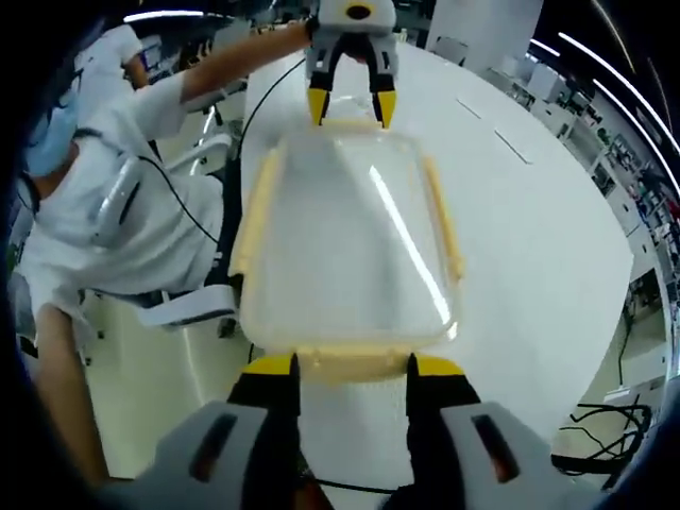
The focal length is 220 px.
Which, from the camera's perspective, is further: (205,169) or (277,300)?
(205,169)

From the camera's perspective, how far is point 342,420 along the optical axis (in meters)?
0.15

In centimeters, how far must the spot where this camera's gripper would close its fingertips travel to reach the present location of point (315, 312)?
7.8

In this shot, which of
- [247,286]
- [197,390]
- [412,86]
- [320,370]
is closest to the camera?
[320,370]

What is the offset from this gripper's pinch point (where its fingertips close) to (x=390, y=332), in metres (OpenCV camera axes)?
(0.023, 0.012, 0.065)

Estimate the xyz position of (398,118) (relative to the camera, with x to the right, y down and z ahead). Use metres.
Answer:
(0.093, -0.277, 0.375)

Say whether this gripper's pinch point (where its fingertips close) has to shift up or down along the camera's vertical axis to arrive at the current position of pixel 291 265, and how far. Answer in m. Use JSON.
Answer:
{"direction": "up", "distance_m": 0.048}

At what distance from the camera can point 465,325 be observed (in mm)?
200

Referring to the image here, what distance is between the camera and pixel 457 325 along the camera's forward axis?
19.9 cm

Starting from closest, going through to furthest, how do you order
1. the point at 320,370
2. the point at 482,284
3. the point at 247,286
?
1. the point at 320,370
2. the point at 247,286
3. the point at 482,284

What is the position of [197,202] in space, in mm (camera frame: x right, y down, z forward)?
(-384, -138, 444)

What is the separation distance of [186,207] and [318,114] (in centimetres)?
41.9

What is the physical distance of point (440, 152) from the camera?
1.085 ft

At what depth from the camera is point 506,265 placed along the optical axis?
0.24 meters

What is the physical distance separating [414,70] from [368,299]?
0.90 metres

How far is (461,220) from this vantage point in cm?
26.3

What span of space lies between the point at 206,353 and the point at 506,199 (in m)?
1.20

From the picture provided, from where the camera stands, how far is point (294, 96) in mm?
405

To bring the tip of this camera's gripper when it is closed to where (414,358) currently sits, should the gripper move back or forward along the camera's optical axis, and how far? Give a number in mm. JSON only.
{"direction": "back", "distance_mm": 28}

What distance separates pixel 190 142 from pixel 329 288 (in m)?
2.16

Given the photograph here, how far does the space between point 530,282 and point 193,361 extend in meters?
1.23

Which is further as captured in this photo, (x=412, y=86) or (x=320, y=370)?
(x=412, y=86)

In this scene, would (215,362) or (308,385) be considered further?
(215,362)

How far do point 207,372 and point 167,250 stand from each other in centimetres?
74.2

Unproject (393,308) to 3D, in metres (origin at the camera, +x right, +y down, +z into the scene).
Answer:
(0.039, 0.047, 0.202)

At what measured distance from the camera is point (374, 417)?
0.518 feet

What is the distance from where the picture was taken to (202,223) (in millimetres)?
450
